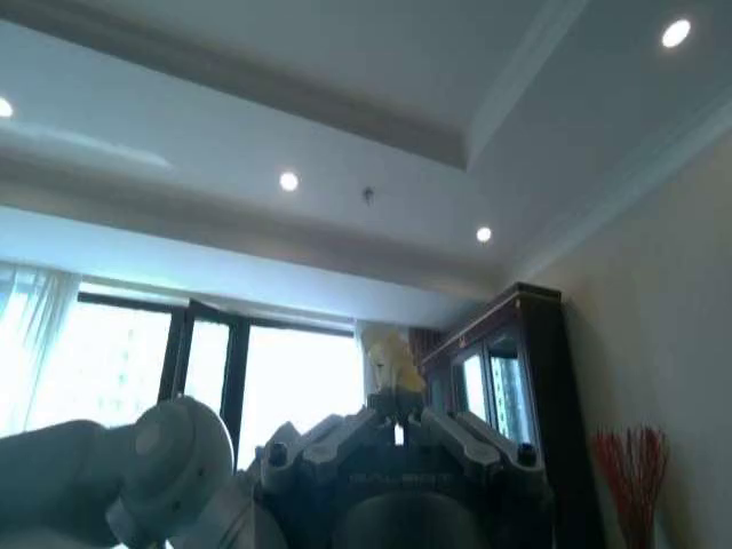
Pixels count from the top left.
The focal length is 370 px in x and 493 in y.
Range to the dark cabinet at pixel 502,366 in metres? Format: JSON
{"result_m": 2.80}
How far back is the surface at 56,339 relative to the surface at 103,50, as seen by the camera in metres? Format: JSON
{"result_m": 1.12}
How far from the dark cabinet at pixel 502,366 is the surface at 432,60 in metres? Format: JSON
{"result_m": 1.73}
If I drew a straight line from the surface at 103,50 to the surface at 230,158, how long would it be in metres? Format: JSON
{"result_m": 0.73}
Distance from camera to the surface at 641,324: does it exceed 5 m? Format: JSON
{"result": false}
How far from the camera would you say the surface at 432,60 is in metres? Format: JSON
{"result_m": 1.97}
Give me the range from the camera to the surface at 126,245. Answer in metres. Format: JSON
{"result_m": 2.58}
